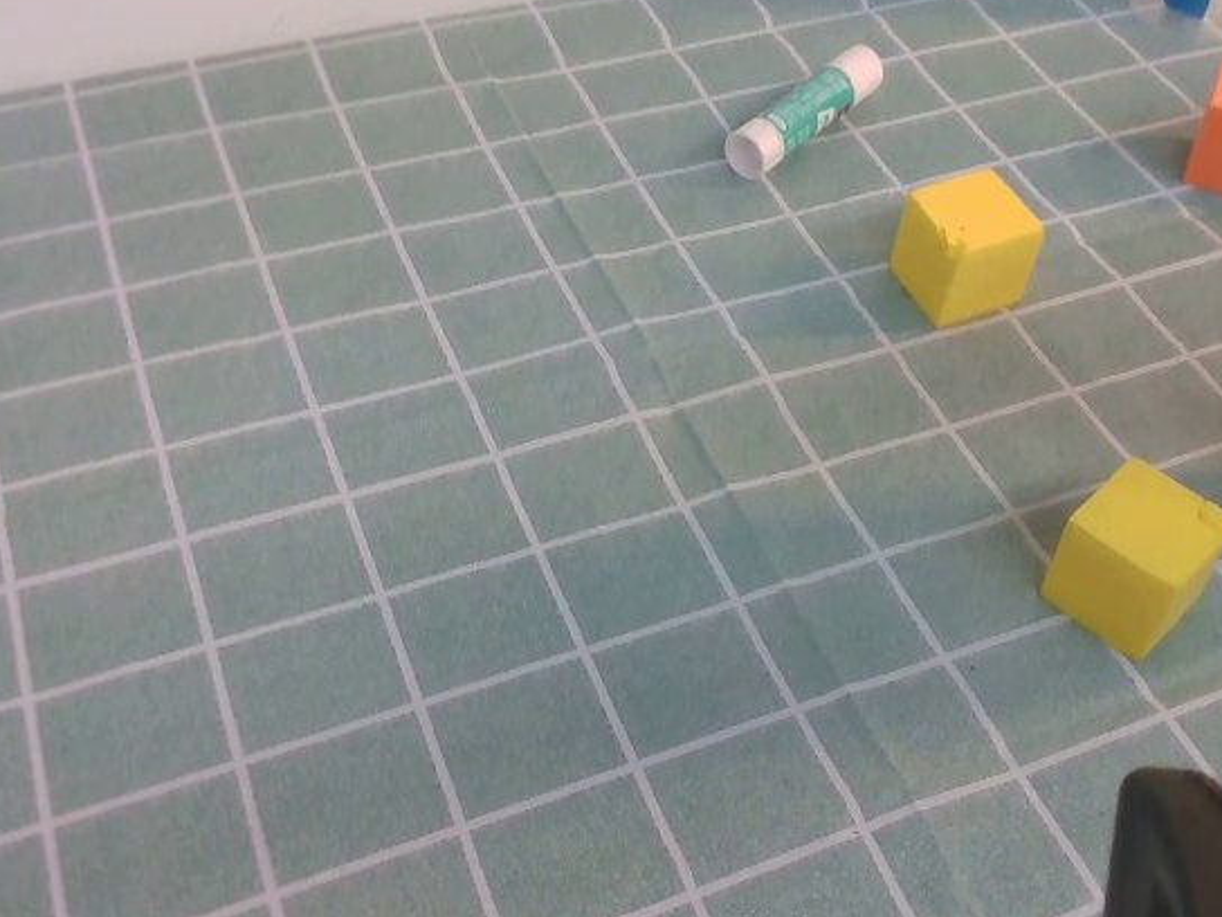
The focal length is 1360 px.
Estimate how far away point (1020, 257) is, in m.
0.472
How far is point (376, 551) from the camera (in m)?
0.405
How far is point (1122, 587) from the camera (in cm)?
38.1
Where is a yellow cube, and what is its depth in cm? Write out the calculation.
Position in the image: (1137, 551)
Opposite edges: (1087, 629), (1182, 486)
Span in pixels = sqrt((1182 - 1087)**2 + (629 - 486)**2) = 172 px
Real span ~ 4.8 cm
Depth = focal length * real span / span in pixels = 1360 * 4.8 / 172 = 38.0 cm
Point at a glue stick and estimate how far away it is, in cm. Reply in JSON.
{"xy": [847, 79], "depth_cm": 54.8}
